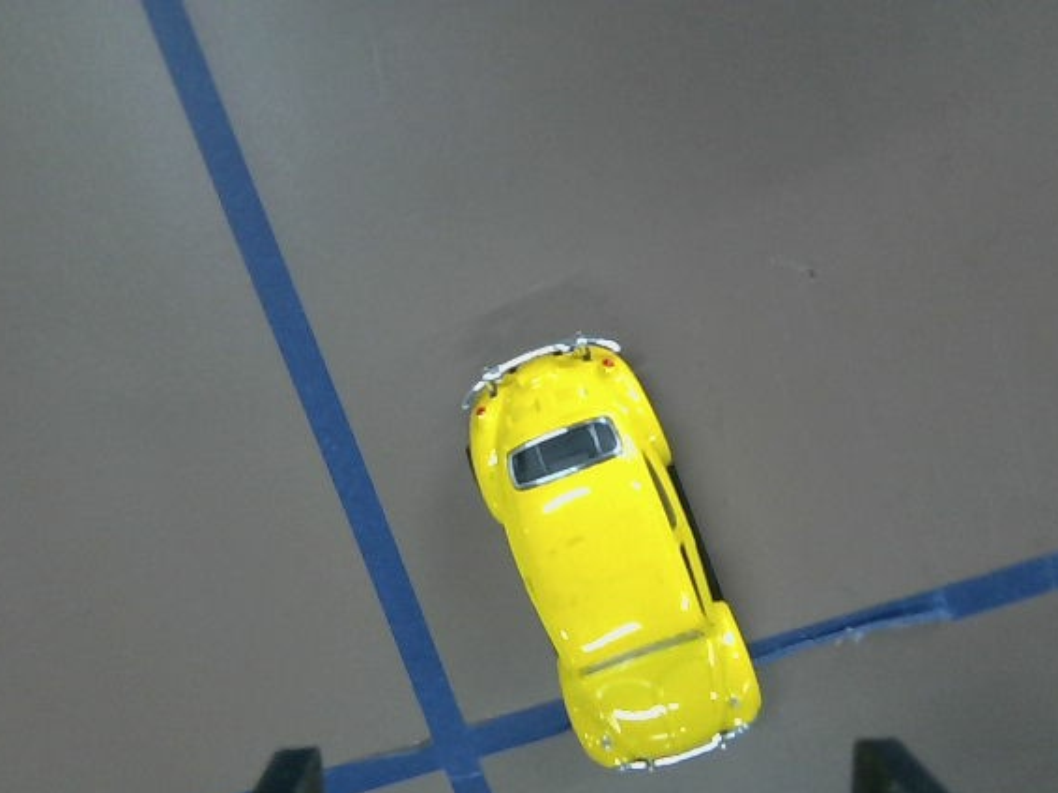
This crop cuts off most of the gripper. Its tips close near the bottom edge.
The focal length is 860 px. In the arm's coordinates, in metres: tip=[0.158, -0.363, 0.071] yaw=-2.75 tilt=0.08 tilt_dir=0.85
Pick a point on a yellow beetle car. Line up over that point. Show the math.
Yellow beetle car: at (571, 457)
Going straight down, the gripper lands at: (583, 676)
Offset right in the image ≈ -0.002 m
Offset up in the image ≈ 0.052 m
Image right, in the arm's axes = (cos(yaw), sin(yaw)) = (cos(-2.75), sin(-2.75)) = (-0.924, -0.382)
Image up, in the arm's axes = (-sin(yaw), cos(yaw)) = (0.382, -0.924)
Move = offset right × image right + offset up × image up = -0.002 × (-0.924, -0.382) + 0.052 × (0.382, -0.924) = (0.022, -0.047) m
New position = tip + move = (0.158, -0.363) + (0.022, -0.047) = (0.180, -0.410) m
Length of the move = √(0.022² + (-0.047)²) = 0.052 m
Lined up before moving (within 0.02 m)? 0.052 ≥ 0.02, so no
